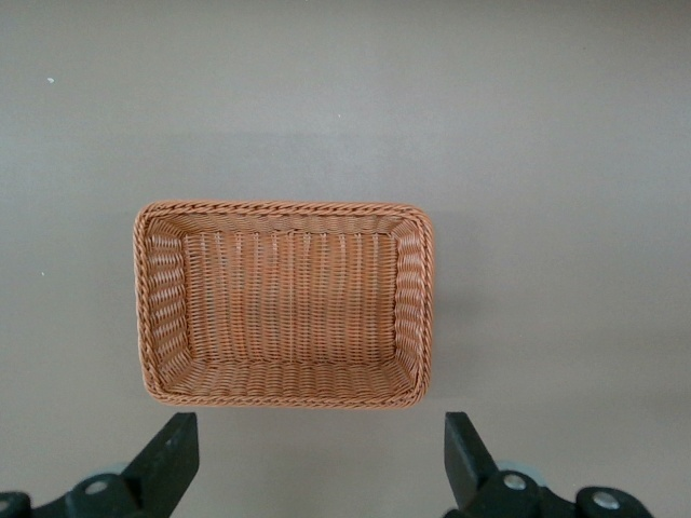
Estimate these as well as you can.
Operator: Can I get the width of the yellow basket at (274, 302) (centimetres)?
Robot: approximately 23.8 centimeters
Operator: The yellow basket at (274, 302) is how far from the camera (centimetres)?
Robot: approximately 53.7 centimeters
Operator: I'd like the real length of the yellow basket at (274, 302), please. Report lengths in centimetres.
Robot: approximately 33.6 centimeters
